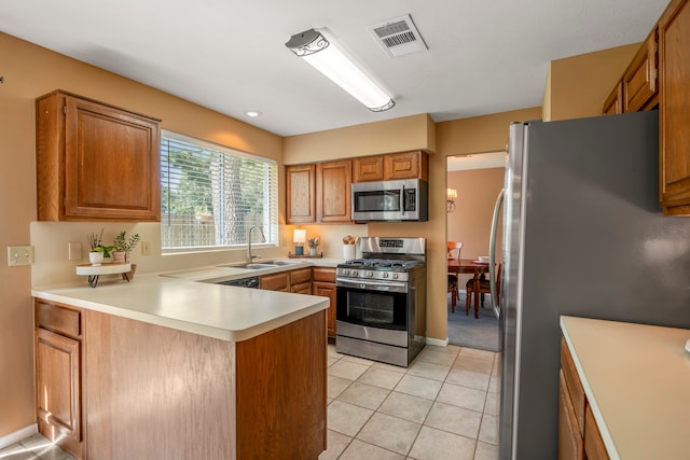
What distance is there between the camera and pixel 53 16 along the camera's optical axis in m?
1.83

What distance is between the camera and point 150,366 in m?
1.46

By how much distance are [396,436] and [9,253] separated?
104 inches

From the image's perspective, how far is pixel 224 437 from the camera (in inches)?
48.2

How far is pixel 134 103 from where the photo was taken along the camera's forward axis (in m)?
2.61

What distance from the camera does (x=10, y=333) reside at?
2.00m

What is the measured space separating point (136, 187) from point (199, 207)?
0.96 m

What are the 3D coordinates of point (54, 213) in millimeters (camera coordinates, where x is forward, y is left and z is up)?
(2008, 1772, 99)

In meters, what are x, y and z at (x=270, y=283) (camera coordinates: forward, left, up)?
(3.19, 0.73, -0.52)

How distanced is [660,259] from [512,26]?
4.84 feet

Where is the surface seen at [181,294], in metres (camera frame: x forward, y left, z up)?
(1.86, 0.92, -0.37)

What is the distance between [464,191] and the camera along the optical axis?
6629 mm

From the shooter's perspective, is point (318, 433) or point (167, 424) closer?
point (167, 424)

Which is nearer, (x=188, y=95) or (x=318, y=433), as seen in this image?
(x=318, y=433)

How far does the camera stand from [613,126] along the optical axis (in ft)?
4.52

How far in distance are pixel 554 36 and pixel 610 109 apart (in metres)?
0.56

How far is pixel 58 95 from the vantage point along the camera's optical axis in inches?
76.9

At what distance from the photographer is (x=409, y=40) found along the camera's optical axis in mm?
2055

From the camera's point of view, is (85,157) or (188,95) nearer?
(85,157)

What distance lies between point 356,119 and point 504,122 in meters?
1.53

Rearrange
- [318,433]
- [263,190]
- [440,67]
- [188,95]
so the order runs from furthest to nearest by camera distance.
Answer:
[263,190] → [188,95] → [440,67] → [318,433]

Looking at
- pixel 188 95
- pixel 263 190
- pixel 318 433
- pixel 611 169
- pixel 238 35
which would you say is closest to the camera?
pixel 611 169

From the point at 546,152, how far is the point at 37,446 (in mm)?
3246
